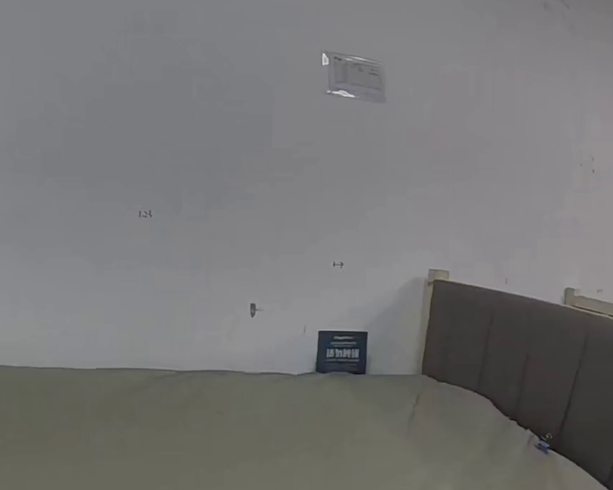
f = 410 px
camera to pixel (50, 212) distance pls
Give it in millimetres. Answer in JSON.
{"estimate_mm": 1037}
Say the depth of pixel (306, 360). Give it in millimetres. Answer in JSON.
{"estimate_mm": 1266}
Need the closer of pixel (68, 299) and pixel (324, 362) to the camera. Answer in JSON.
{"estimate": "pixel (68, 299)"}
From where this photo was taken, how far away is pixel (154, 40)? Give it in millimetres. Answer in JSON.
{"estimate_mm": 1139}
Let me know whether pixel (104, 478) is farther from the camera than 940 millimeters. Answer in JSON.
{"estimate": false}
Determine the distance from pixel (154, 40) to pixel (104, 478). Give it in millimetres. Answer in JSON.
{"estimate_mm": 1218}
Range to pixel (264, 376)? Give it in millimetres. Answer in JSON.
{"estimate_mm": 1116}
